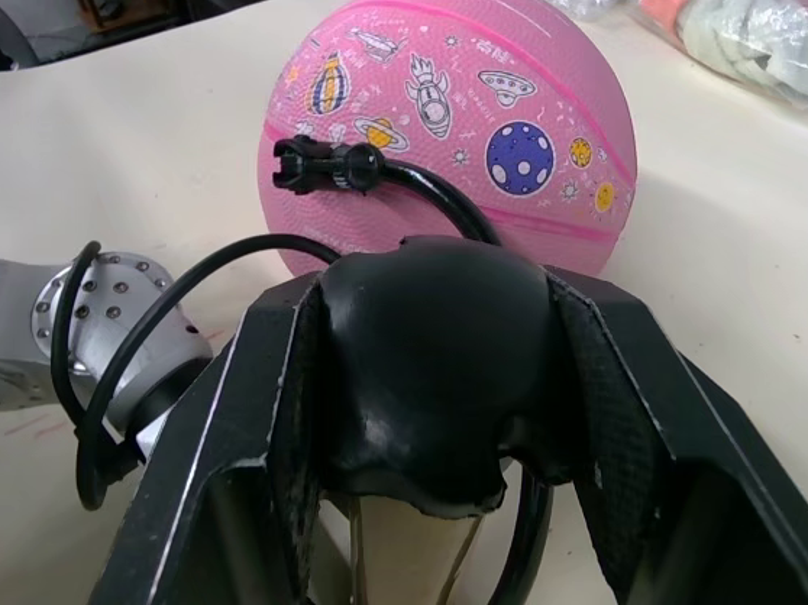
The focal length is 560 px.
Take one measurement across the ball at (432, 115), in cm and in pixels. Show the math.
Physical size: about 15.6 cm
Endpoints: (271, 101), (631, 134)
Apparent size = sqrt((631 - 271)^2 + (134 - 101)^2) = 362 px
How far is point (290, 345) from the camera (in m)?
0.067
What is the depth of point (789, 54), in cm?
43.0
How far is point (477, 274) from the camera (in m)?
0.081
